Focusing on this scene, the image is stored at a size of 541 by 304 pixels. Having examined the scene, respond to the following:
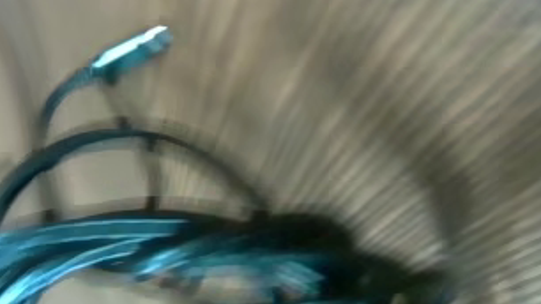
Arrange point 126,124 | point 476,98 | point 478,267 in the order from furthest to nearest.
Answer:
point 126,124 > point 478,267 > point 476,98

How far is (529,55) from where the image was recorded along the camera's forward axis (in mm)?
97

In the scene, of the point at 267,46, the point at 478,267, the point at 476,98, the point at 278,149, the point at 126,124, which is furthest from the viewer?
the point at 126,124

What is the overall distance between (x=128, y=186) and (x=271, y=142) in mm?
229

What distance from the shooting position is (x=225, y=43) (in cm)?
18.3

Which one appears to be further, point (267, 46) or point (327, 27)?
point (267, 46)

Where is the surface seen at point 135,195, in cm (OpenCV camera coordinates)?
(-8.9, 2.9, 39.1)

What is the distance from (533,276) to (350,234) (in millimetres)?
65

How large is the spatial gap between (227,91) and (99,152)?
0.239m

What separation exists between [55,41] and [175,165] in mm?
127

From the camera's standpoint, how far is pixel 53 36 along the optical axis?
1.149ft

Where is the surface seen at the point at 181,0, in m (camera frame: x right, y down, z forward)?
(-0.029, -0.050, 0.193)

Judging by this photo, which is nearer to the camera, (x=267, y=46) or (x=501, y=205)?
(x=501, y=205)

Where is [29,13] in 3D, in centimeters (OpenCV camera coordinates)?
(-14.9, -8.6, 37.2)

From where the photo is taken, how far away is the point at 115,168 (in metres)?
0.400

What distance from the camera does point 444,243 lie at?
14.3 centimetres

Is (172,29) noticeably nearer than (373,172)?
No

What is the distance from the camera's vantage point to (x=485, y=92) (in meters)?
0.109

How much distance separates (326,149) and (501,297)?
2.45 inches

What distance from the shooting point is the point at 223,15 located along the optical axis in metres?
0.175

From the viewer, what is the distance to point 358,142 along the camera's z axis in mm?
152

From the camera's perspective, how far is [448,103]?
11.8 centimetres

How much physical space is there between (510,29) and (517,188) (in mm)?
34
